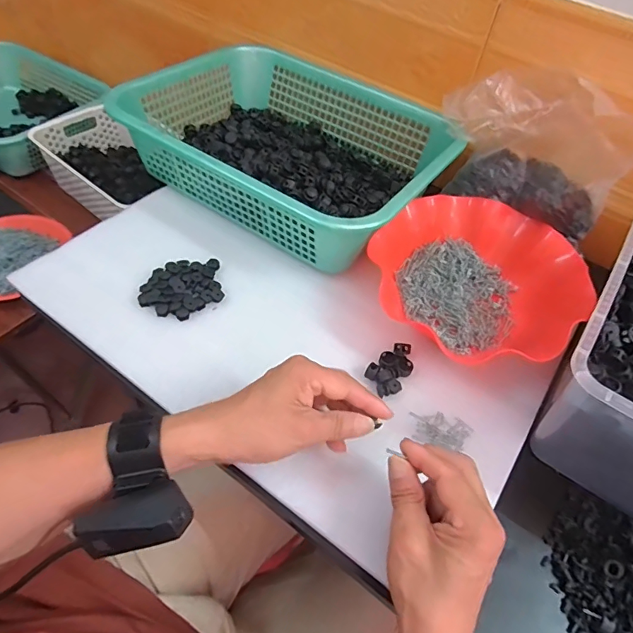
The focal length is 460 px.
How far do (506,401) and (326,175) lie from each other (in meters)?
0.340

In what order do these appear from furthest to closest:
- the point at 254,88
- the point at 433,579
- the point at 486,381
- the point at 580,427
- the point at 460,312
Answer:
the point at 254,88 → the point at 460,312 → the point at 486,381 → the point at 580,427 → the point at 433,579

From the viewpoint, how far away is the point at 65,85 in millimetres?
1185

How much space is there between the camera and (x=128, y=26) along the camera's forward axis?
4.393 feet

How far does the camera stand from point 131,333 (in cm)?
47.2

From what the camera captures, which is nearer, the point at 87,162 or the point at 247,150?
the point at 247,150

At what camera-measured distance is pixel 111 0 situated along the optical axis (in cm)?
130.7

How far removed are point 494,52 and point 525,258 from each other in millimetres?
245

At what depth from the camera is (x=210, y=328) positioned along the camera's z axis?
479 mm

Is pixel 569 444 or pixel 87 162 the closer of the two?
pixel 569 444

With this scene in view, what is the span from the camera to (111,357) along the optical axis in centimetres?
46.2

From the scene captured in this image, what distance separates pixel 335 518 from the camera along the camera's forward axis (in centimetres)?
37.8

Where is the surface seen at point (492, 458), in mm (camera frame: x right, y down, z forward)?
(155, 125, 410)

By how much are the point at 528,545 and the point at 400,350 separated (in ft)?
0.653

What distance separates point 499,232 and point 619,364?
20.8 cm

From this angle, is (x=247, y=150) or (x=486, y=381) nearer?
(x=486, y=381)

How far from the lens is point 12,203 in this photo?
904mm

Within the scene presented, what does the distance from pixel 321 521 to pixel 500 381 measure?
0.728ft

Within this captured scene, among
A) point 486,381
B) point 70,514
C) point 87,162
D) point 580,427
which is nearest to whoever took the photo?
point 70,514

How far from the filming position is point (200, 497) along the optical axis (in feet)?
1.479

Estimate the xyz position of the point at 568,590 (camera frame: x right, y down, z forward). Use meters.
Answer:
(0.194, 0.211, 0.356)

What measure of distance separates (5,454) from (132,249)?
0.876 feet

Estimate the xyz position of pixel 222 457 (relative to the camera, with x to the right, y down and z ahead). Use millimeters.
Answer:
(-67, 101, 332)
